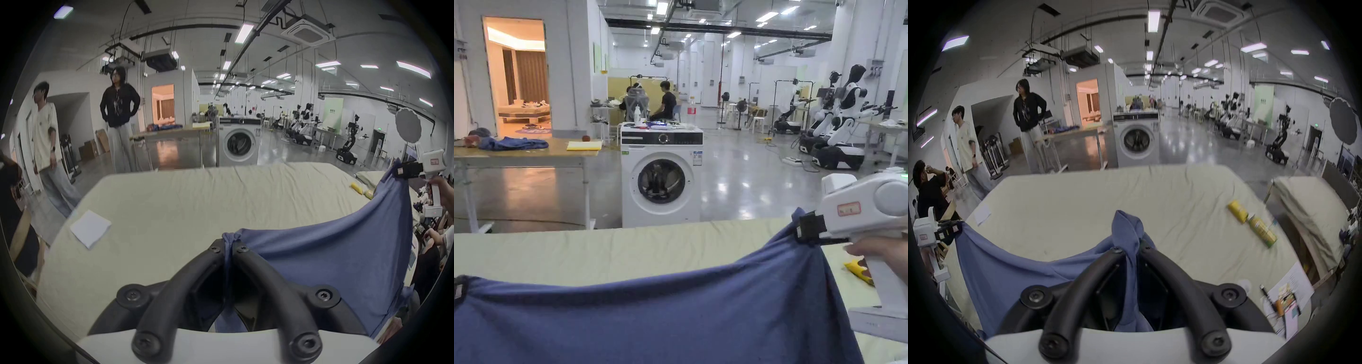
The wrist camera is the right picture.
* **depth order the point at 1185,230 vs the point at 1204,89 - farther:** the point at 1204,89
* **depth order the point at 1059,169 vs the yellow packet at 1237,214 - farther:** the point at 1059,169
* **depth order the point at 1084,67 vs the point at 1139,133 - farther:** the point at 1084,67
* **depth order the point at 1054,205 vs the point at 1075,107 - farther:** the point at 1075,107
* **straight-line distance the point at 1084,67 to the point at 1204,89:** 6.28 m
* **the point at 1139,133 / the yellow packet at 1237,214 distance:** 1.55 m
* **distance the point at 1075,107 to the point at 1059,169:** 5.30 m
